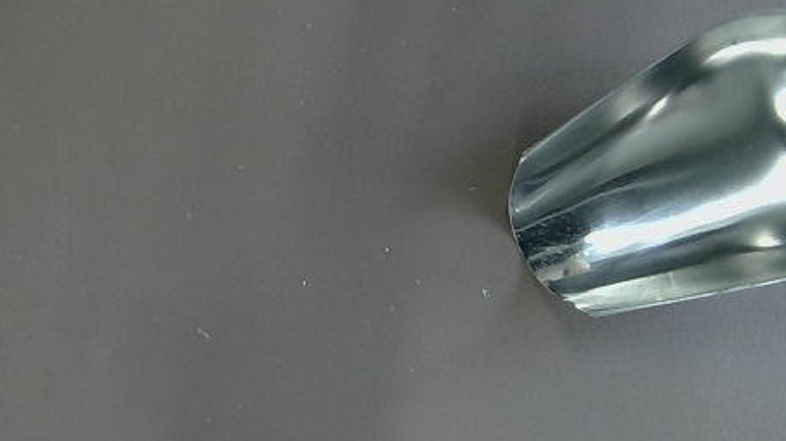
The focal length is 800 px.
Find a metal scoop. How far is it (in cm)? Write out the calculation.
Location: (724, 165)
Opposite edges: (704, 33), (753, 287)
Size in the image = sqrt((753 - 704)**2 + (287 - 33)**2) = 259 px
Actual size ~ 9.8 cm
Depth = focal length * actual size / size in the image = 800 * 9.8 / 259 = 30.3 cm
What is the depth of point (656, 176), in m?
0.31
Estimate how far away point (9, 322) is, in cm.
34.0
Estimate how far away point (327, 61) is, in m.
0.34
